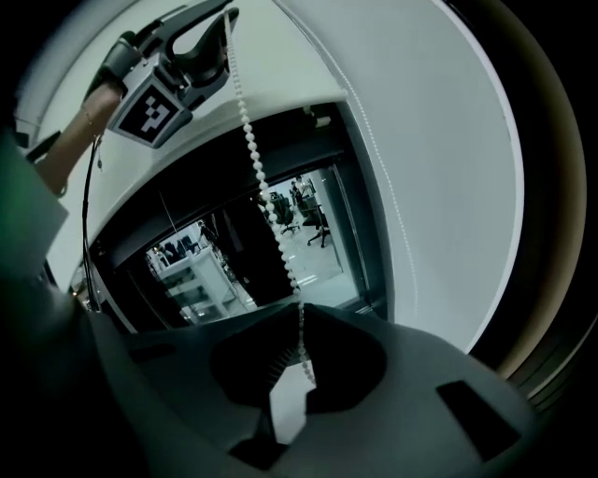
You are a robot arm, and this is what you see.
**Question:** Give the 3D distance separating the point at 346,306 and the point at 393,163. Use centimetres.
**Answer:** 63.2 centimetres.

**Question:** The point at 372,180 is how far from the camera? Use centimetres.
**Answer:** 27.2 centimetres.

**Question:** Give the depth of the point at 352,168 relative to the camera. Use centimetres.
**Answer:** 30.8 centimetres.

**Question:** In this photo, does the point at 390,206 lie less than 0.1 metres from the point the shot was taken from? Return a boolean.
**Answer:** False

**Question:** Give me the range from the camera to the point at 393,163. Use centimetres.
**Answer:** 21.9 centimetres.

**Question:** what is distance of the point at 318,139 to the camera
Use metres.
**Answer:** 0.278 metres.

